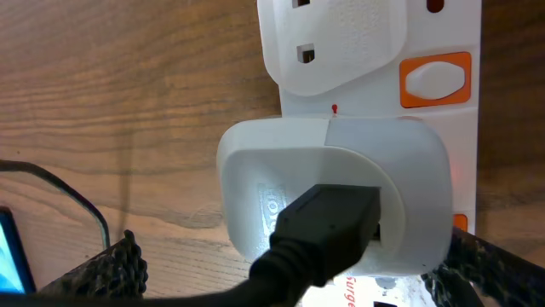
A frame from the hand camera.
* **tool tip to the phone along axis (cm):** 13.2
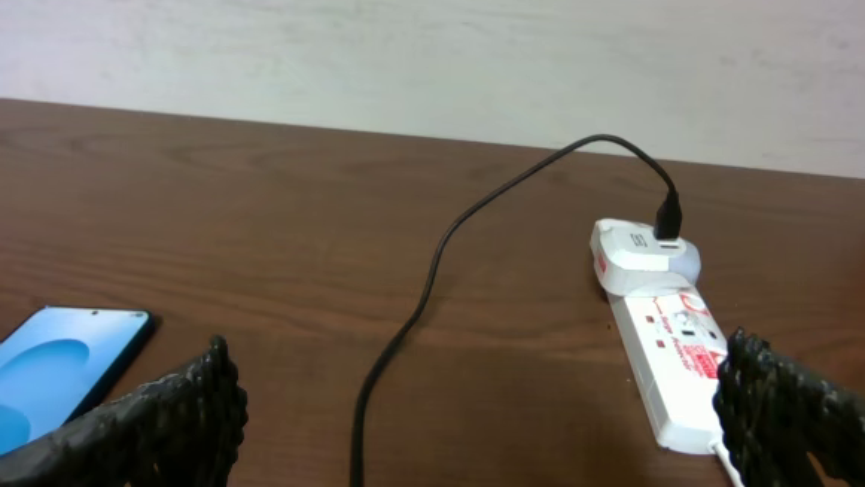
* **tool tip to the white adapter seen at (646, 268) along axis (cm):** 21.2
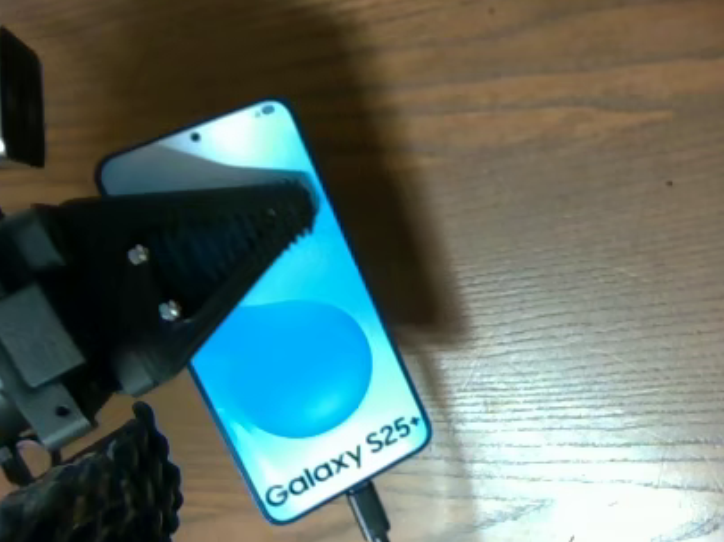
* **tool tip to the phone along axis (cm):** 11.3
